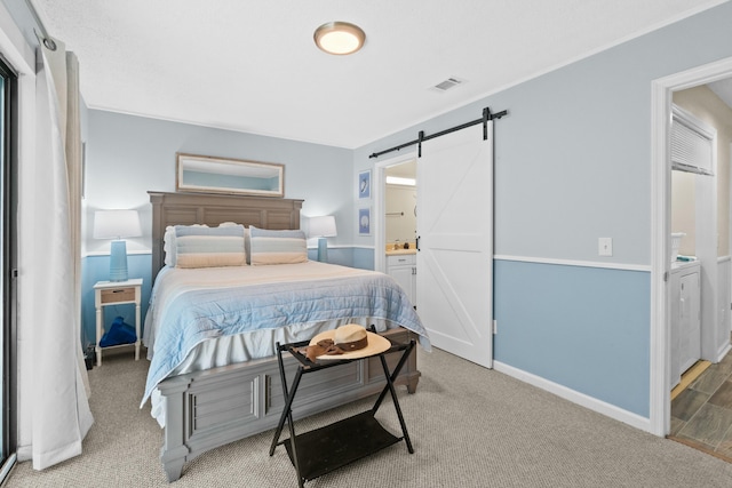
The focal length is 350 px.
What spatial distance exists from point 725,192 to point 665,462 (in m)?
3.12

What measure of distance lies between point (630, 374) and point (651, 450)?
0.44 m

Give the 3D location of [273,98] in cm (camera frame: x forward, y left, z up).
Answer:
(330, 86, 135)

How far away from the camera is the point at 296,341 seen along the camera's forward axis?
7.08ft

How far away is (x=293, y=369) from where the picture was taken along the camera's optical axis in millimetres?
2094

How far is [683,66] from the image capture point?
2.02 meters

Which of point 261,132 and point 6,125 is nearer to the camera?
point 6,125

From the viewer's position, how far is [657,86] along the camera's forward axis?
211 centimetres

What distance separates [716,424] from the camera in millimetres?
2213

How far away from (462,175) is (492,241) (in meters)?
0.70

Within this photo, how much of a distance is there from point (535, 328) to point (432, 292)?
3.80 ft

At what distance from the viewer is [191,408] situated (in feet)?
5.89

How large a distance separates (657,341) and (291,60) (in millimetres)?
2998

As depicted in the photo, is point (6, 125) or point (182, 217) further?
point (182, 217)

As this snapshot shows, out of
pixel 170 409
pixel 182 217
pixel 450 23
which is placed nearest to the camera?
pixel 170 409

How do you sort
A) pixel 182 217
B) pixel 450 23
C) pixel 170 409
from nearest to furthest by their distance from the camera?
1. pixel 170 409
2. pixel 450 23
3. pixel 182 217

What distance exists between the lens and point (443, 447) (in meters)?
1.96

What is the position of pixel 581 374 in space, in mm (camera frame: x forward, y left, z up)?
(2490, -1513, -915)

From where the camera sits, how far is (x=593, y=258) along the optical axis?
2.43 meters

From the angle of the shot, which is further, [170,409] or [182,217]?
[182,217]

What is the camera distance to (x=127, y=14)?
2016mm

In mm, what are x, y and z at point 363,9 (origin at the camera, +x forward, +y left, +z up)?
(1979, 16, 1308)

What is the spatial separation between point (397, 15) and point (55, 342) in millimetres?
2533
